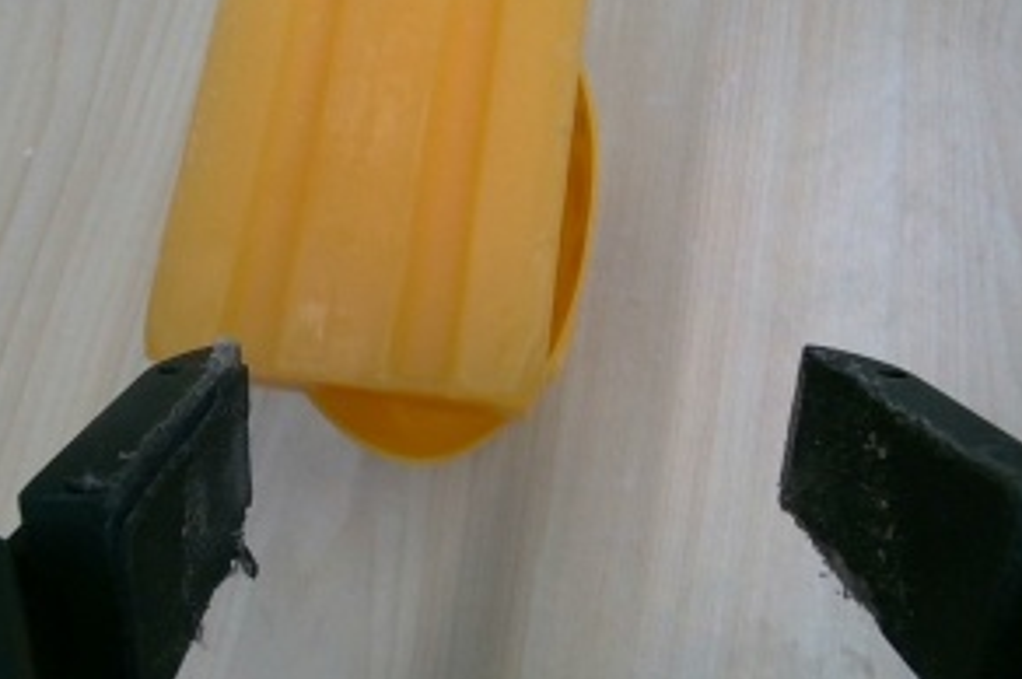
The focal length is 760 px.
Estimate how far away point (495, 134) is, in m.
0.132
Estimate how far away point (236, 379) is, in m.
0.089
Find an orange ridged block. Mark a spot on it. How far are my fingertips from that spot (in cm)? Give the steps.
Where the fingertips would meet: pixel (516, 393), depth ≈ 11.4 cm
Orange ridged block: pixel (362, 239), depth ≈ 13.1 cm
Ahead = object depth - fingertip depth = 13.1 - 11.4 = 1.7 cm
Right of the fingertips ≈ -2.5 cm
Down from the fingertips ≈ -2.5 cm
Straight-line distance = √(ahead² + right² + down²) = √(1.7² + (-2.5)² + (-2.5)²) = 3.9 cm
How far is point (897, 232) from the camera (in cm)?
20.7
